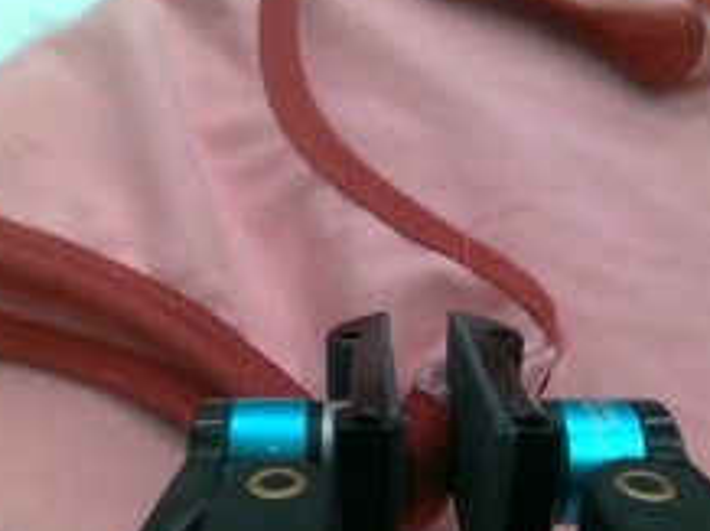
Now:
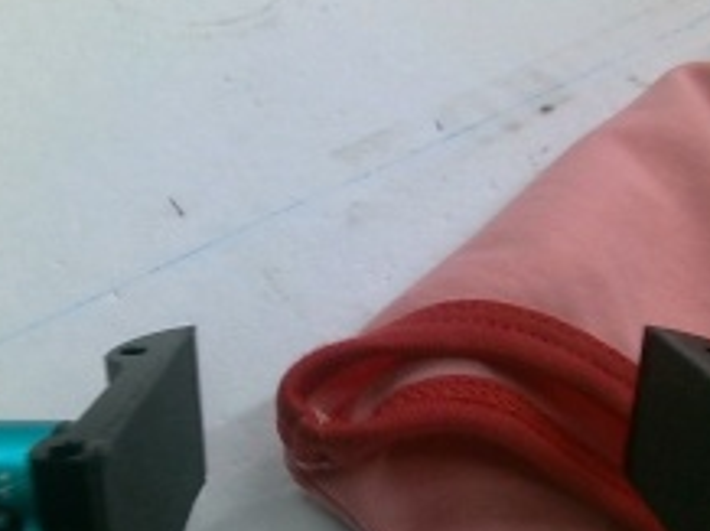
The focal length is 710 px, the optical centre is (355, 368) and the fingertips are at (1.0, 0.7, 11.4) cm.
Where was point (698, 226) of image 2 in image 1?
[105, 97]
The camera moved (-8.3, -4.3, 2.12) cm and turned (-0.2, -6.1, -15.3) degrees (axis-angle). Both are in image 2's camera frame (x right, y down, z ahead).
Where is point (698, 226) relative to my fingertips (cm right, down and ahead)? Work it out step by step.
Match in image 1: (105, 97)
Lens distortion: small
Without the rotation = (105, 97) rotated by (0.2, 6.1, 15.3) degrees = (264, 56)
Shift in x = 264 - 698 = -434 px
Pixels from centre = 264 - 355 = -91 px
Depth = (focal length * move right - pixels from centre * move ahead) / shift = (710 * (-8.3) - (-91) * 2.12) / (-434) = (-5893 - (-192.92)) / (-434) = -5700.08 / (-434) = 13.1 cm
Right of the camera = (x - centre x) * depth / focal length = (698 - 355) * 13.1 / 710 = 6.3 cm
Down from the camera = (y - centre y) * depth / focal length = (226 - 368) * 13.1 / 710 = -2.6 cm
Offset = (right, down, depth) - fingertips = (6.3, -2.6, 13.1) - (1.0, 0.7, 11.4) = (5.3, -3.3, 1.7) cm
Between the fingers? no
